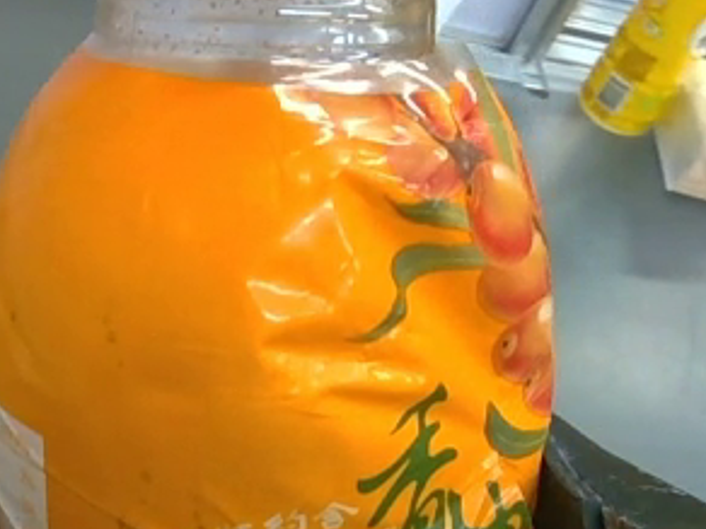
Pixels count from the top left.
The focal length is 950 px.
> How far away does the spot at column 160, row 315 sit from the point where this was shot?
Around 77 millimeters.
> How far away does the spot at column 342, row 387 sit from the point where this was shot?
Around 80 millimeters.
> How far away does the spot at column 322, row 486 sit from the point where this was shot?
Around 81 millimeters.
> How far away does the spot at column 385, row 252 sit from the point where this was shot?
Around 81 millimeters.
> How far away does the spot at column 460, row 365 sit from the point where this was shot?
Around 87 millimeters.
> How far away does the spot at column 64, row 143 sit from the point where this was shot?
Around 84 millimeters.
